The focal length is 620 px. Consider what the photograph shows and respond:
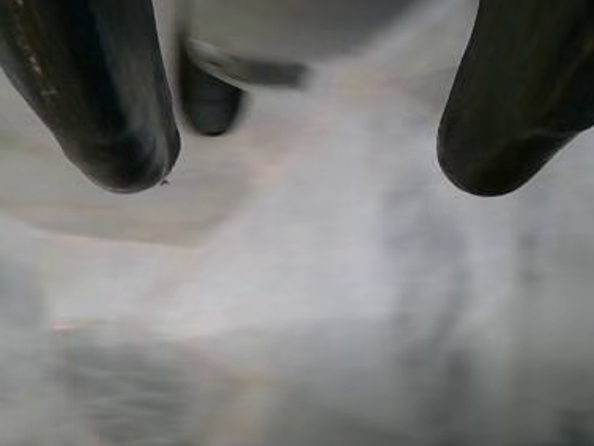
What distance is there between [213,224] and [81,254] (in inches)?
4.96

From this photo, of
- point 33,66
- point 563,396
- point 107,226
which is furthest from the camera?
point 563,396

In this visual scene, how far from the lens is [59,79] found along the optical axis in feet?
0.21

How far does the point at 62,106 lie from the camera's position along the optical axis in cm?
6.8

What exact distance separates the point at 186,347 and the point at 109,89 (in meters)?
0.56

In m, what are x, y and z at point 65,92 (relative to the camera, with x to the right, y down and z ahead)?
(-0.025, -0.014, 0.066)

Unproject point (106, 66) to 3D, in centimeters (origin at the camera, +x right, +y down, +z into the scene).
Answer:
(-2.0, -1.7, 6.6)

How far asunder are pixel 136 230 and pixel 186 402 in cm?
17.7

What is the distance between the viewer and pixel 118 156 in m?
0.08

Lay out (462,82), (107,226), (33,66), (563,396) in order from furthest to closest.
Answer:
(563,396) → (107,226) → (462,82) → (33,66)

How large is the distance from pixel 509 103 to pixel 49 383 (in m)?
0.60

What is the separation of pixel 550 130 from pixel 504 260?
63.5 cm

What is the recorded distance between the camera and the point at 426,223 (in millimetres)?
636

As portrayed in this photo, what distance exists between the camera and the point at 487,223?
25.97 inches

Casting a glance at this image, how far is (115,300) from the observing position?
1.952 feet

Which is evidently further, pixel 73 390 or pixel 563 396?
pixel 563 396

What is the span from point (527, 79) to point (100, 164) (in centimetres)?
5.5

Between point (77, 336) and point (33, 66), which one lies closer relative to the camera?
point (33, 66)

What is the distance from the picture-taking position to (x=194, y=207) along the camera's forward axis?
0.59m

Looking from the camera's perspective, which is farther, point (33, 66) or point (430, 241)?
point (430, 241)

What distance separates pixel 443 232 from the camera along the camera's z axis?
643mm

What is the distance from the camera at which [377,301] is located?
0.64 metres

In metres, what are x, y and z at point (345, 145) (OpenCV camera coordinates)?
(0.048, -0.076, 0.610)
